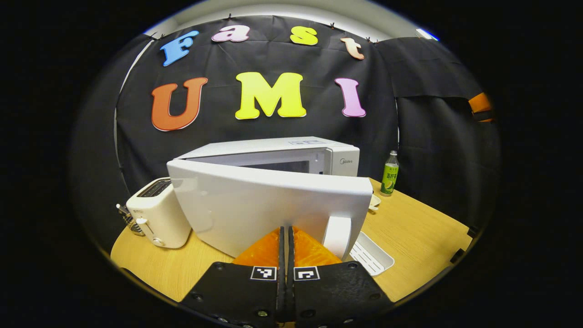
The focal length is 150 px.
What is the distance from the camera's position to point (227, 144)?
0.385 metres

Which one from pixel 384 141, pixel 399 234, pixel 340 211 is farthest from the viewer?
pixel 384 141

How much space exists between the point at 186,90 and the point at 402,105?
1.239m

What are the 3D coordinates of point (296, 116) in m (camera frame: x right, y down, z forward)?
(0.029, -0.278, 0.682)

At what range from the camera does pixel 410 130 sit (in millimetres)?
675

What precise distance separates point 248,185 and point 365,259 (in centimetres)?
28.9

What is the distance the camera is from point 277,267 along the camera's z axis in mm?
73

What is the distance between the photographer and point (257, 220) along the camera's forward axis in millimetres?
157

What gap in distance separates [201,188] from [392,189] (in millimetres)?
622

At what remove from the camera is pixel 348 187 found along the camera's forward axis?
118mm

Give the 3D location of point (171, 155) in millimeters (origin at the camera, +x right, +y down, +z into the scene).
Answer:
(-543, -59, 504)

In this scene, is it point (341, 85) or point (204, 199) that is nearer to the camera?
point (204, 199)

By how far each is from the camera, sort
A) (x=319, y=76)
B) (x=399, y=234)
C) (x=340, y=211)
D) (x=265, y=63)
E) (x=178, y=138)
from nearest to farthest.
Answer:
(x=340, y=211) → (x=399, y=234) → (x=178, y=138) → (x=265, y=63) → (x=319, y=76)

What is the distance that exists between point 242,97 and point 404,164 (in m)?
1.029

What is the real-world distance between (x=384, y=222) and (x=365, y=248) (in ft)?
0.490

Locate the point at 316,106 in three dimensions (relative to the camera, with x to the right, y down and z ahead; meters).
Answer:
(0.135, -0.352, 0.694)

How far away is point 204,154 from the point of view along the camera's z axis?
0.257 metres

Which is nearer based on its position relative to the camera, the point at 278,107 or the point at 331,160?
the point at 331,160

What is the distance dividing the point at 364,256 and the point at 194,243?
414 millimetres

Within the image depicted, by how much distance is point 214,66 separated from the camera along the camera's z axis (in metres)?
0.486

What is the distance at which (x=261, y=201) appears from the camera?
0.144 metres

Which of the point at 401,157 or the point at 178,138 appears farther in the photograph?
the point at 401,157

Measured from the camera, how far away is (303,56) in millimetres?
606
